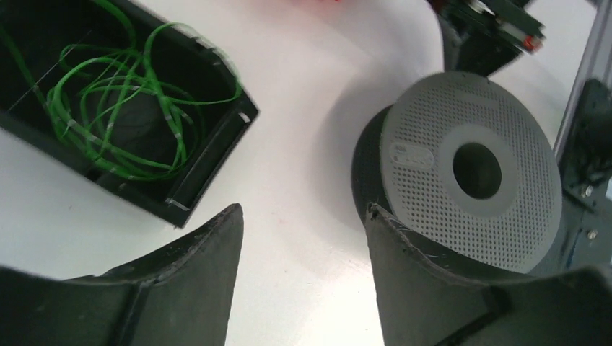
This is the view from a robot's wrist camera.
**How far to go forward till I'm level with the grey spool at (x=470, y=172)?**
Still 11.1 cm.

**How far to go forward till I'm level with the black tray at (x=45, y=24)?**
Still 15.7 cm.

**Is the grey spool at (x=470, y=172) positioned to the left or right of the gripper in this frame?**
Should be right.

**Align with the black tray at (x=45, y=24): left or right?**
Left, judging by the image.

